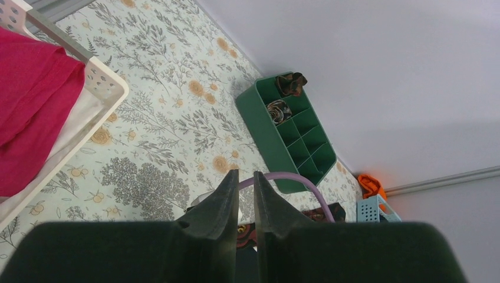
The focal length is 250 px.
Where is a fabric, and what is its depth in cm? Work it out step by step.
Location: (280, 112)
Edges: (274, 101), (284, 121)
Apparent span = sqrt((284 - 274)^2 + (121 - 101)^2) = 22 px
Physical span: about 5.9 cm
Distance from the camera = focal length * physical span / apparent span = 250 * 5.9 / 22 = 67.0 cm
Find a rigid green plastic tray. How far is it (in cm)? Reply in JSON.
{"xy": [292, 142], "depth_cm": 66.8}
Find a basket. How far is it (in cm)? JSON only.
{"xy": [105, 91], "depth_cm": 36.8}
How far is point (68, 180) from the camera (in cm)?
34.6
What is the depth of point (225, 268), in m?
0.08
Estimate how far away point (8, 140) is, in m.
0.28
